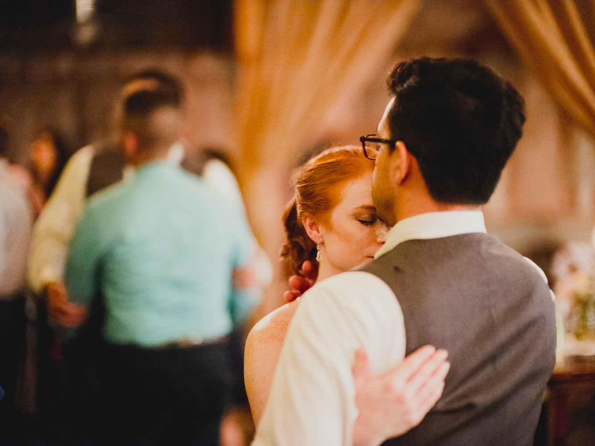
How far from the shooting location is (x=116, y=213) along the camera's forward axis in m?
2.16

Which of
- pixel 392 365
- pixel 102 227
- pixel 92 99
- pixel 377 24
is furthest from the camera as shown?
pixel 92 99

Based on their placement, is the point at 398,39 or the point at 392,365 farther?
the point at 398,39

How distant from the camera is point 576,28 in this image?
1.61 m

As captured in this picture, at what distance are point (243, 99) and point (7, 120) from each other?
241cm

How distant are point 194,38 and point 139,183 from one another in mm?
2956

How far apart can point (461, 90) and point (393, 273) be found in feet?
1.18

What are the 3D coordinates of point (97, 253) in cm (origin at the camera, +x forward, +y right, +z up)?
(216, -89, -14)

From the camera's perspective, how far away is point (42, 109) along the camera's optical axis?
4553 millimetres

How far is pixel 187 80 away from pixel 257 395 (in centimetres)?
405

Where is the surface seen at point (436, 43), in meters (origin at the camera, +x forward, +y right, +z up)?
(5.00, 1.43, 1.85)

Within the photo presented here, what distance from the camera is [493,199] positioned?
5.08m

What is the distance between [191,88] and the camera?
471 centimetres

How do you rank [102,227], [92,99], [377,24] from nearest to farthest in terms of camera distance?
[102,227]
[377,24]
[92,99]

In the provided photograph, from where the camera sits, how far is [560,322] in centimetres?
242

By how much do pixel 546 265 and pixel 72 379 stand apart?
14.7 feet

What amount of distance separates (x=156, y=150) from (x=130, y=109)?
0.23 meters

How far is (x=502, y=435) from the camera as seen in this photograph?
3.16 feet

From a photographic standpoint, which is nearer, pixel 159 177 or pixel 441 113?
pixel 441 113

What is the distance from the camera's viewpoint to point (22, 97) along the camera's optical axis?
4516 millimetres

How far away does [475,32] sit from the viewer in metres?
4.79

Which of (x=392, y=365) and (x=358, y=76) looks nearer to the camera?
(x=392, y=365)

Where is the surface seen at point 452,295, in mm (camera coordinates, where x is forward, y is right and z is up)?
(890, 285, -132)
